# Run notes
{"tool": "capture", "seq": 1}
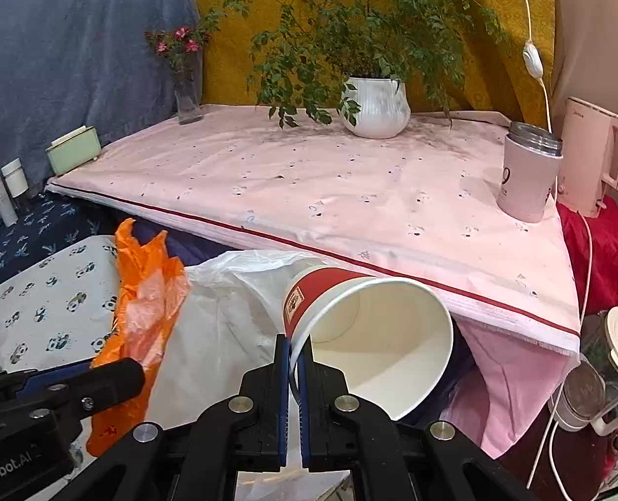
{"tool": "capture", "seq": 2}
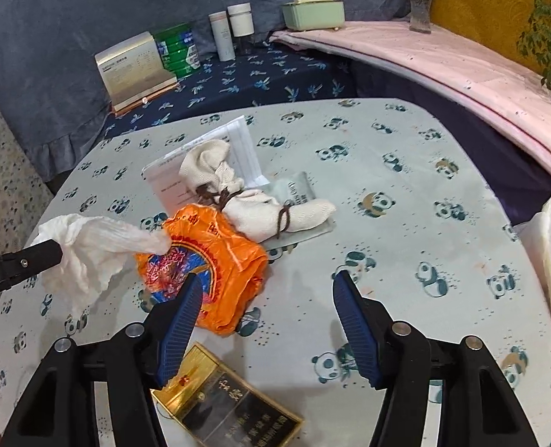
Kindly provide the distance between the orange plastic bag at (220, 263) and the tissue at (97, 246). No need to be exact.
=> Around 96 mm.
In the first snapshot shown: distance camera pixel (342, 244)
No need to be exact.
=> I'd say 314 mm.
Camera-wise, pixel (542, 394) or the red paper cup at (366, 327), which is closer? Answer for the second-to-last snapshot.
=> The closer one is the red paper cup at (366, 327).
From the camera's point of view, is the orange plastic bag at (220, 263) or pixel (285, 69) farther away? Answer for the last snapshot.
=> My answer is pixel (285, 69).
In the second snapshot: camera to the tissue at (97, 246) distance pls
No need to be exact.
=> Maybe 163 mm.
